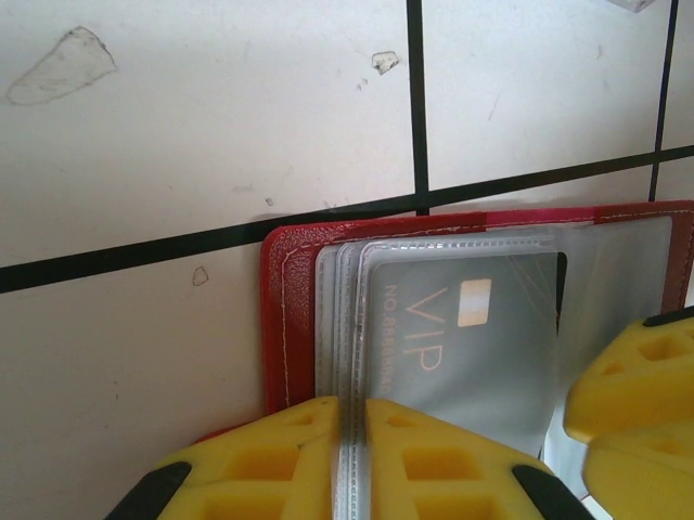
From where the camera is, is the surface at x=317, y=142 the more distant one compared to the surface at x=491, y=398?
A. No
B. Yes
A.

Depth of the surface at x=152, y=138 from the viewer?
A. 70 mm
B. 34 mm
A.

Of the surface at x=363, y=250 and the surface at x=672, y=281, which lies nearer to the camera?
A. the surface at x=672, y=281
B. the surface at x=363, y=250
B.

Is the surface at x=566, y=208 nearer the camera than the surface at x=246, y=157 is?
A. Yes
B. No
B.

Kindly provide the distance between the surface at x=246, y=157 and the surface at x=363, y=250.
A. 28 mm
B. 15 mm
A.

